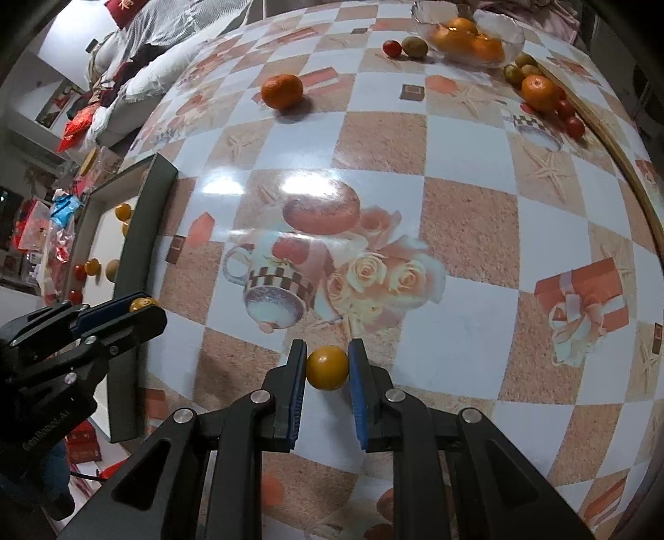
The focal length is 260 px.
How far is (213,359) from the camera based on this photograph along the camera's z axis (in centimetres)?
16.2

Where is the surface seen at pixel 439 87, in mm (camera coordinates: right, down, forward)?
(98, -170, 156)

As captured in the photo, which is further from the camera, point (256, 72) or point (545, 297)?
point (256, 72)

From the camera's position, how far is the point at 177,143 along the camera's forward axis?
9.44 inches

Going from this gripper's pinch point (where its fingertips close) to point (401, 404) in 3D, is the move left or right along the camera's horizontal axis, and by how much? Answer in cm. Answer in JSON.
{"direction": "right", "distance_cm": 2.3}

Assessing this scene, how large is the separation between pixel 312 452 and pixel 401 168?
0.19 m

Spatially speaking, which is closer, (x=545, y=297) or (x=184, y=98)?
(x=545, y=297)

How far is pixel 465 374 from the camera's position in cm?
11.7

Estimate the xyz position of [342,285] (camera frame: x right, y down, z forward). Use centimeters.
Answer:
(1.0, 0.1, 14.6)

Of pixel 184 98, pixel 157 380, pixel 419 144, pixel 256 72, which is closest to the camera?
pixel 419 144

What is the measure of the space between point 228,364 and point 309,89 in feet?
0.82

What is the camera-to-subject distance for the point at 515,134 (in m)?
0.13

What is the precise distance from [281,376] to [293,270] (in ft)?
0.26

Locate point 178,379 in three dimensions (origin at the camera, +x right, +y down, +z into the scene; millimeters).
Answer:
(-117, 76, 169)

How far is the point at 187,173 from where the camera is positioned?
215 millimetres

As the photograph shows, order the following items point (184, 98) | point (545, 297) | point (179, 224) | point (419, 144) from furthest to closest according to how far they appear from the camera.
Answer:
point (184, 98) → point (179, 224) → point (419, 144) → point (545, 297)

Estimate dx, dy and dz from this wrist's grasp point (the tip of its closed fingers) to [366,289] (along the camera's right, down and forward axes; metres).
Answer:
(0.021, -0.033, 0.013)

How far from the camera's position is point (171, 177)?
0.708 ft

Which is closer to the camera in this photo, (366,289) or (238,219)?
(366,289)

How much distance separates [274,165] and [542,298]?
0.680 feet

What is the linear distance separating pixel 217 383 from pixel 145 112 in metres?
1.86

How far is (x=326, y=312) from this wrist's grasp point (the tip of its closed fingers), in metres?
0.03

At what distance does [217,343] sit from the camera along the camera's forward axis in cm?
16.4

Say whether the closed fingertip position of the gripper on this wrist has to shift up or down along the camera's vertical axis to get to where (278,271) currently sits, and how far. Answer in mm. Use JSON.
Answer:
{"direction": "up", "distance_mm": 44}

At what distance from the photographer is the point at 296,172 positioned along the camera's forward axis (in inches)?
6.81

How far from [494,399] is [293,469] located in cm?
12.8

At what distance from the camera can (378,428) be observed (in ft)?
0.22
